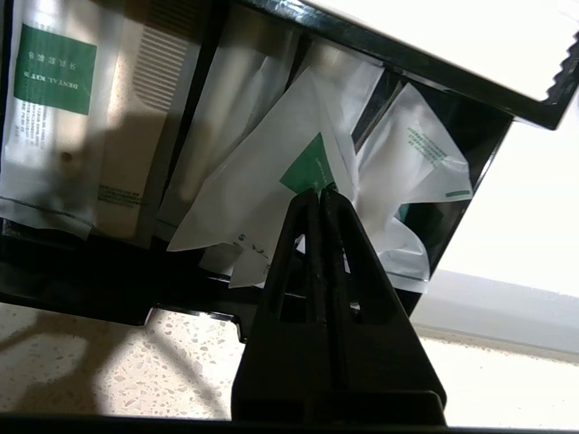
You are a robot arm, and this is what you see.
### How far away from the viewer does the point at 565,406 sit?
0.321 metres

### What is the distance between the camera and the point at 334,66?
0.175 metres

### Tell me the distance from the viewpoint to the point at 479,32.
0.139 metres

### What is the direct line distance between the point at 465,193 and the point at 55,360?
0.239 metres

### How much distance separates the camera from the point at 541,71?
0.148 metres

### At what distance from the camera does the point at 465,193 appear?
0.171 metres

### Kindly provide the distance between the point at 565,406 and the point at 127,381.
0.343 metres

